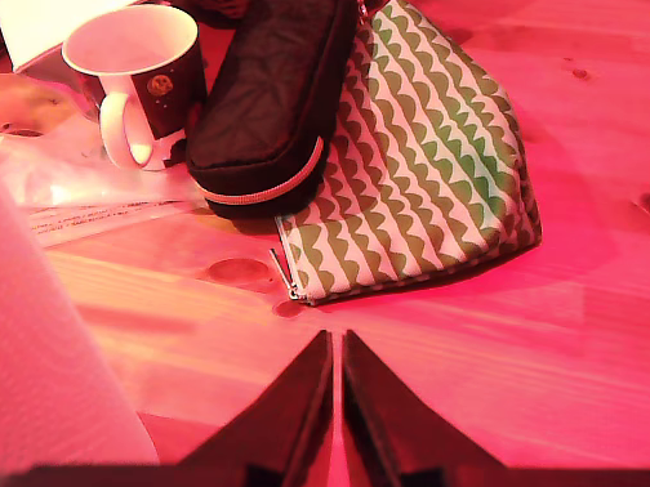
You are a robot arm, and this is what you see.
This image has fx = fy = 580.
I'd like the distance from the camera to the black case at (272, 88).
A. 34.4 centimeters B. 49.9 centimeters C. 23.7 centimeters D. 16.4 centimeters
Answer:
A. 34.4 centimeters
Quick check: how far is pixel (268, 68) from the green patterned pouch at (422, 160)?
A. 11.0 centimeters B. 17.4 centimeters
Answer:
A. 11.0 centimeters
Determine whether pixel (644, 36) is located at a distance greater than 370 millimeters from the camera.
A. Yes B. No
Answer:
A. Yes
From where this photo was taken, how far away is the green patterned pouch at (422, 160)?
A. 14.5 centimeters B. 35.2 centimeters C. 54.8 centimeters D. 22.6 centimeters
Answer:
B. 35.2 centimeters
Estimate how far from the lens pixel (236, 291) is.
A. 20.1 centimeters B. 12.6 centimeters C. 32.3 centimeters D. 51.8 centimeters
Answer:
C. 32.3 centimeters
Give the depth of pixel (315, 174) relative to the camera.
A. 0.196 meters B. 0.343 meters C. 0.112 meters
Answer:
B. 0.343 meters
